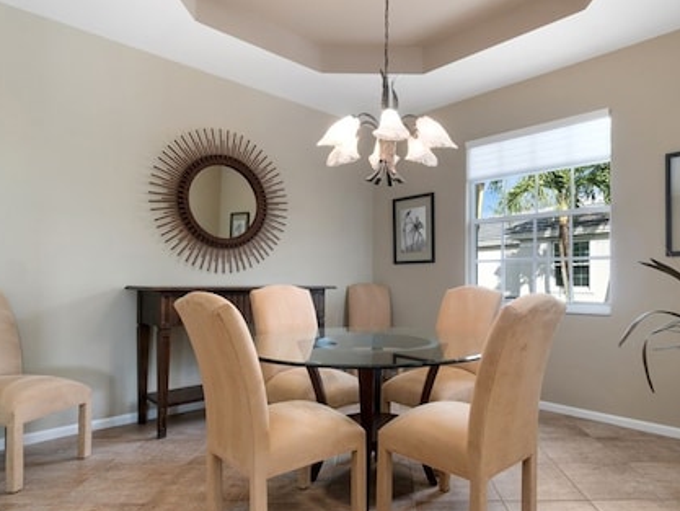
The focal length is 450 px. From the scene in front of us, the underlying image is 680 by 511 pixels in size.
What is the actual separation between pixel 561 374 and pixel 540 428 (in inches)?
21.9

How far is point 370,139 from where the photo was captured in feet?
15.6

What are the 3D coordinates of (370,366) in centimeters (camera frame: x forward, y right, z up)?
(166, 12, -42)

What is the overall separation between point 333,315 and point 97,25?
2917 millimetres

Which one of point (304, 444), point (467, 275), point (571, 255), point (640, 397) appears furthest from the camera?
point (467, 275)

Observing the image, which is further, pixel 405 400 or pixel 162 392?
pixel 162 392

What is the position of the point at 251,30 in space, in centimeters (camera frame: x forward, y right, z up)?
(344, -61, 162)

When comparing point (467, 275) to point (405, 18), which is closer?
point (405, 18)

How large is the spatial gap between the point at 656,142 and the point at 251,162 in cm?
317

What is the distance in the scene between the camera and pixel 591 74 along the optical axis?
3220 millimetres

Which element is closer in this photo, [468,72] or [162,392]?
[162,392]

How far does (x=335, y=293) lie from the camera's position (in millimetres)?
4590

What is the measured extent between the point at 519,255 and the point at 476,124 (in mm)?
1268

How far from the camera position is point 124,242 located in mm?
3446

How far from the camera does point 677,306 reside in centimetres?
267

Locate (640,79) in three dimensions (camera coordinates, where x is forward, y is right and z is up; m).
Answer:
(2.95, 2.11, 1.23)

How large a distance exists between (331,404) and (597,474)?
148 centimetres

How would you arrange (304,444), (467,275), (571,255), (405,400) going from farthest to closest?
1. (467,275)
2. (571,255)
3. (405,400)
4. (304,444)

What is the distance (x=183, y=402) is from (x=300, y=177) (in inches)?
89.7

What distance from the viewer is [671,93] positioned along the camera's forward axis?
9.16 feet

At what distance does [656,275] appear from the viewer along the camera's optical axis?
279cm

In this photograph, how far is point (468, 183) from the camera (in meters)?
4.07

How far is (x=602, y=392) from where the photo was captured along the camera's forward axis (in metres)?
3.01
